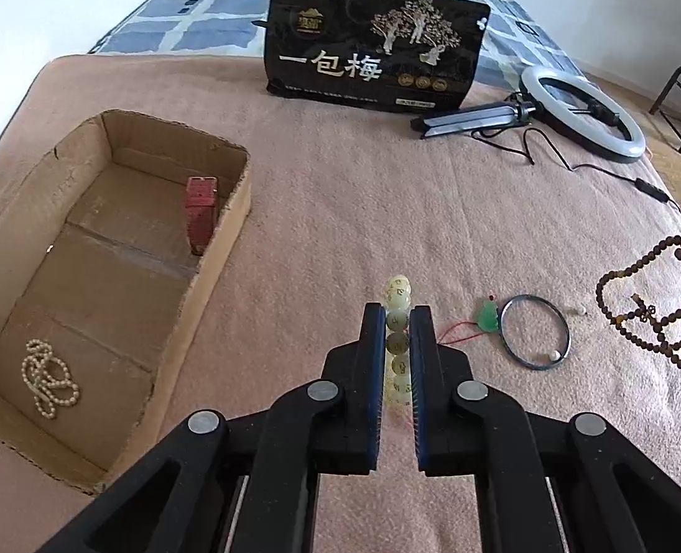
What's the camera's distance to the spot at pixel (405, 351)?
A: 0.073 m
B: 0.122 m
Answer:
B: 0.122 m
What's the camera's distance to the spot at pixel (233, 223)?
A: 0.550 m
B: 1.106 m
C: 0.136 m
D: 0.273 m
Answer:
D: 0.273 m
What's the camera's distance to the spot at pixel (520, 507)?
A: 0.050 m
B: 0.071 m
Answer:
A: 0.050 m
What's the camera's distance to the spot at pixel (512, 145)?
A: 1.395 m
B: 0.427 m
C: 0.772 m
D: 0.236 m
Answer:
B: 0.427 m
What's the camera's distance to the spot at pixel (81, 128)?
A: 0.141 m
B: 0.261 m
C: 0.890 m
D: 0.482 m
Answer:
B: 0.261 m
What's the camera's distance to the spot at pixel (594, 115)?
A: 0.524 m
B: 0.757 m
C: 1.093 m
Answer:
A: 0.524 m
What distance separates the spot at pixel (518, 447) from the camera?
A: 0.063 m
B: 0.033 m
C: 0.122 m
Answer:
A: 0.063 m
